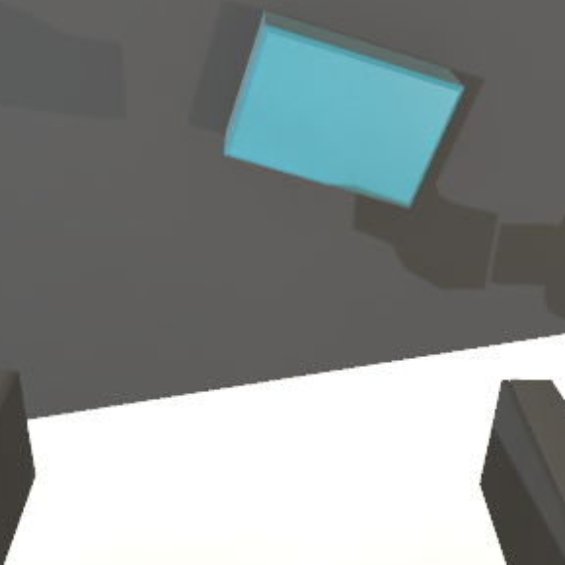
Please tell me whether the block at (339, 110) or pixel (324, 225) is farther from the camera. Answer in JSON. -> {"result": "pixel (324, 225)"}
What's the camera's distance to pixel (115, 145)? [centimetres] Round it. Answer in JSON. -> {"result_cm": 23}
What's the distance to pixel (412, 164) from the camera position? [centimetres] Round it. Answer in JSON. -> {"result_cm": 21}
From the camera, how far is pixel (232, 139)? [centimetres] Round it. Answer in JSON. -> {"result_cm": 21}
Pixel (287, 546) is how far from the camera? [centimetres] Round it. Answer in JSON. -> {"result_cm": 34}
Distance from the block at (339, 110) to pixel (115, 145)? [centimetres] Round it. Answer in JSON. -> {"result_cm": 8}
